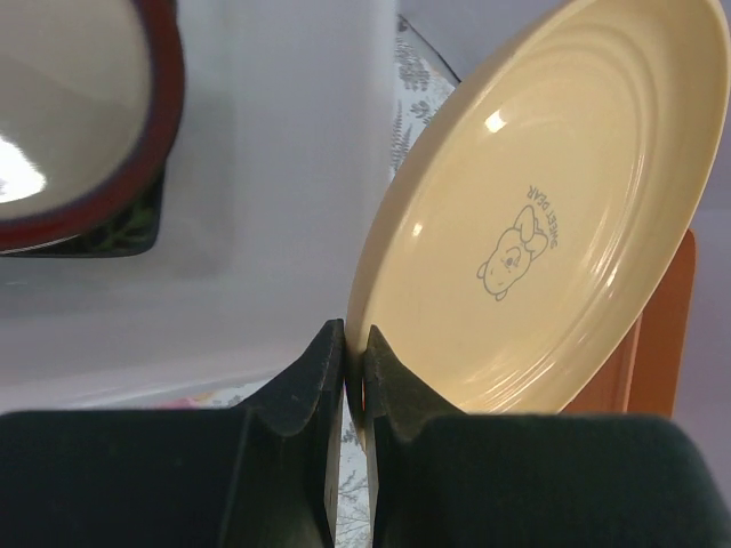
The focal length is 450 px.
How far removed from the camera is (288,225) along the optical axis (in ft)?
1.22

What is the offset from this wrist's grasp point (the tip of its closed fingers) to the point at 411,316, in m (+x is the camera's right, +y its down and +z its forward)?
(0.022, -0.004, 0.015)

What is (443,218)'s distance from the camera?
0.15 meters

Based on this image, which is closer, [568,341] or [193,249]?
[568,341]

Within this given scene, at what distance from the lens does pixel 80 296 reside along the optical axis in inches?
10.74

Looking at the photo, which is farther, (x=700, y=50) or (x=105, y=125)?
(x=105, y=125)

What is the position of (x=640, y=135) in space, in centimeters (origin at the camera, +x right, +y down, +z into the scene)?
(12.0, -6.1, 18.8)

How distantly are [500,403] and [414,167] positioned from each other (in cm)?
15.9

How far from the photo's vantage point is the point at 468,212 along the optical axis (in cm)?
15.7

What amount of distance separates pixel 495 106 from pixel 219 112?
0.24 meters

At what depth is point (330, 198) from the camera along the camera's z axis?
1.314 feet

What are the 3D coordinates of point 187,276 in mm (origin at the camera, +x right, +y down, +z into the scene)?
(-120, -1, 317)

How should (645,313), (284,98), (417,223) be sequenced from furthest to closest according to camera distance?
(645,313)
(284,98)
(417,223)

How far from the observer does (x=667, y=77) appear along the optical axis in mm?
168

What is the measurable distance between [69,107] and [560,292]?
0.28m

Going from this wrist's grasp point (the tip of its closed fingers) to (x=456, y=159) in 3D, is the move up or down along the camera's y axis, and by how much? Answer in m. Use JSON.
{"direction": "up", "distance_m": 0.055}

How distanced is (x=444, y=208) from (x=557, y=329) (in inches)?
4.84

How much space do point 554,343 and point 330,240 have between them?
224 mm

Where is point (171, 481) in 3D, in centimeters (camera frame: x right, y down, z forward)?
(-1.3, 1.4, 3.1)

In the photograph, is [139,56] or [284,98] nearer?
[139,56]

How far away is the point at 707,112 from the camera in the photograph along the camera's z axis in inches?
7.10

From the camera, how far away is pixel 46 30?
0.770 feet

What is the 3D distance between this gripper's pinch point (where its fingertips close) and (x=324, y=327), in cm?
1.6

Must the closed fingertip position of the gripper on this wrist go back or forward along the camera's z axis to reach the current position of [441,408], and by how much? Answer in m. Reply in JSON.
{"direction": "back", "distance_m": 0.070}

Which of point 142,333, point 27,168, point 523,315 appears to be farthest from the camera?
point 142,333

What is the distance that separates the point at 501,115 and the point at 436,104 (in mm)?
375

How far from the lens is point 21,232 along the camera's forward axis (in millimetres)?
226
